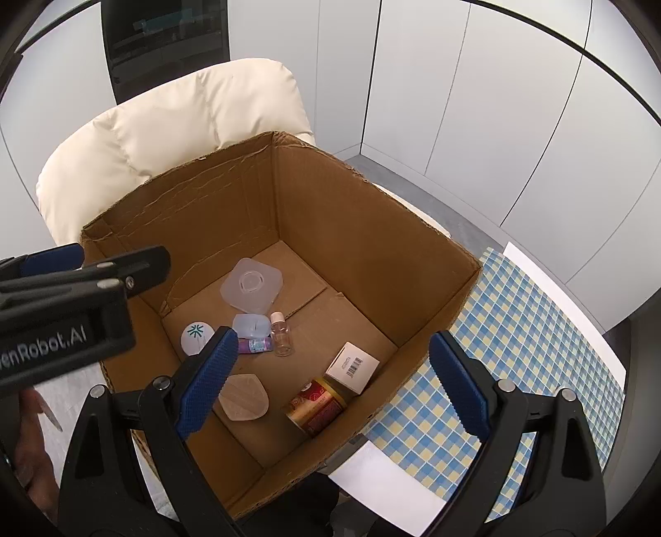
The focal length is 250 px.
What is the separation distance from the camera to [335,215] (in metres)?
0.306

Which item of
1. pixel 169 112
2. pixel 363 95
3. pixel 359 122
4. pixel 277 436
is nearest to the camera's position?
pixel 277 436

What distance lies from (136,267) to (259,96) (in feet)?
1.354

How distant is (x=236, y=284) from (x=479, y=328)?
0.385m

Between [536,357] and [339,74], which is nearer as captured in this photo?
[536,357]

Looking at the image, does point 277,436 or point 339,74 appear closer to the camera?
point 277,436

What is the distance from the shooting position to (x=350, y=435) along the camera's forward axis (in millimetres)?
117

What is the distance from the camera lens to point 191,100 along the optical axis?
318 millimetres

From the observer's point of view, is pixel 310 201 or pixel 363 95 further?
pixel 363 95

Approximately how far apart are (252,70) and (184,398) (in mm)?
494

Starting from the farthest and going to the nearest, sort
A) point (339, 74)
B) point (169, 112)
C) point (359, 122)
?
point (359, 122) → point (339, 74) → point (169, 112)

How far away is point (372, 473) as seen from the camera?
22.1cm

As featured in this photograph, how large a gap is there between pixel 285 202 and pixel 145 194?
0.208 metres

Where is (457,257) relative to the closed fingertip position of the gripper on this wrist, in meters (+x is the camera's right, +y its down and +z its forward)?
(0.107, -0.040, 0.074)

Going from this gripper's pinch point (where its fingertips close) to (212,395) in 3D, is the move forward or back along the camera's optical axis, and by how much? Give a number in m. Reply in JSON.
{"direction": "back", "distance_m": 0.048}

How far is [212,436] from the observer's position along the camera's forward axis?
20.3 cm

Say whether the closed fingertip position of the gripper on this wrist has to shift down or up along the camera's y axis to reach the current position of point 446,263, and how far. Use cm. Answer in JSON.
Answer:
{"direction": "up", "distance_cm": 3.4}

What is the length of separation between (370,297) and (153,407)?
0.312 m

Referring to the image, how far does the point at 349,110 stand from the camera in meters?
1.135

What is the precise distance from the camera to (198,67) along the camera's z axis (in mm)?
526

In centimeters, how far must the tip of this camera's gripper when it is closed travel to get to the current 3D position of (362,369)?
19.7

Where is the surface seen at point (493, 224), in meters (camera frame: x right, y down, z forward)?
(0.793, -0.178, 1.065)

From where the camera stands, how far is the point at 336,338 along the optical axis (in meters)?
0.360

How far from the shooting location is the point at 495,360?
308 mm

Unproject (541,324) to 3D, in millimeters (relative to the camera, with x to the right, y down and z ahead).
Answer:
(388, 118, 342)

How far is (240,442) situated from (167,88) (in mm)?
549

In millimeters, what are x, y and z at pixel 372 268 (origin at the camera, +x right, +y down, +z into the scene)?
(49, 9, 307)
